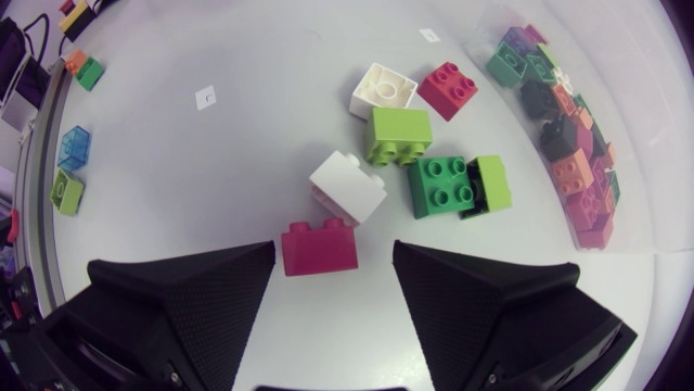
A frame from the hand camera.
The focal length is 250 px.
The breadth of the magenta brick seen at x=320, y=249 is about 0.019 m.
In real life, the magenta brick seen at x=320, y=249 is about 0.031 m long.
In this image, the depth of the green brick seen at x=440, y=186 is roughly 0.127 m.
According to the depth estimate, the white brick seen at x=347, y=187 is 0.111 m from the camera.
